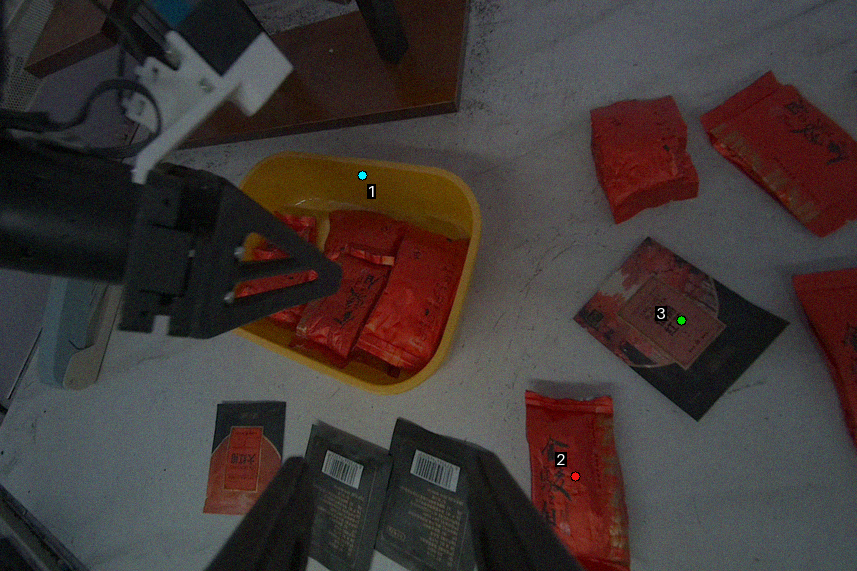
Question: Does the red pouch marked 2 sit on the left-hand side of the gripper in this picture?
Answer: no

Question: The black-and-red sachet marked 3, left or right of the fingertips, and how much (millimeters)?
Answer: 198 to the right

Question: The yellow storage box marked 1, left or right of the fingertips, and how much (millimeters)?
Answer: 24 to the left

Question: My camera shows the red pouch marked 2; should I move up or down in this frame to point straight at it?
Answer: down

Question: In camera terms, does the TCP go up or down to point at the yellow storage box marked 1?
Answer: up

